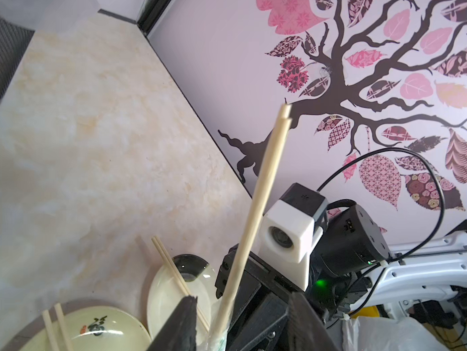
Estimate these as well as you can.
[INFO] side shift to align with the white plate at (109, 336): Left 15cm.
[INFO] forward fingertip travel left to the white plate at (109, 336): 10cm.
